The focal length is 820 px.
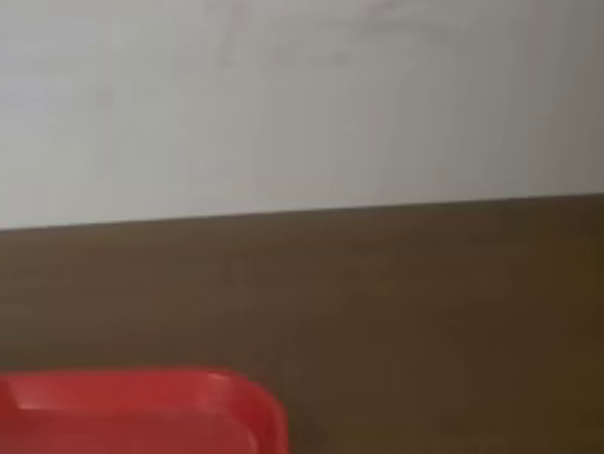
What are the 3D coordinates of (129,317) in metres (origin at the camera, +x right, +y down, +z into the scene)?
(-0.106, 0.055, 0.489)

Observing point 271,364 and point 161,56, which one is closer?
point 271,364

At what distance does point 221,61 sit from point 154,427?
0.293 metres

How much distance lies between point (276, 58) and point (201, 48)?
53 mm

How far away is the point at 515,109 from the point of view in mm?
623

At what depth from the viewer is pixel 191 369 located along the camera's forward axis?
40.3 centimetres

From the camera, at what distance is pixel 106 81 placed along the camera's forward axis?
58.1 centimetres

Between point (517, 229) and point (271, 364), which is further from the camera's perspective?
point (517, 229)

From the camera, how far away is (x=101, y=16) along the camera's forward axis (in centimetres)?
56.3

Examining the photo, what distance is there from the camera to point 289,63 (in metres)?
0.592

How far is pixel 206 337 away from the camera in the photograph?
1.531ft

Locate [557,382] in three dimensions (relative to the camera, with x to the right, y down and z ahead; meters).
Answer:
(0.129, 0.080, 0.426)

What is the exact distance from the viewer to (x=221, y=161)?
0.614m

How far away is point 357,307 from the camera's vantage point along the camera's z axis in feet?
1.639

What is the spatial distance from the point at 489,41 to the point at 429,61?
43mm

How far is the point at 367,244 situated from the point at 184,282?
13.3 cm

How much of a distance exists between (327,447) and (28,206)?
34.4 cm

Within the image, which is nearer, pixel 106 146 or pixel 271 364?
pixel 271 364

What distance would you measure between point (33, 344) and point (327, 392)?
177mm

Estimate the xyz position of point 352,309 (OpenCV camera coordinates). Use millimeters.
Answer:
(29, 50, 497)

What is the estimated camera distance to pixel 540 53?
60.9cm
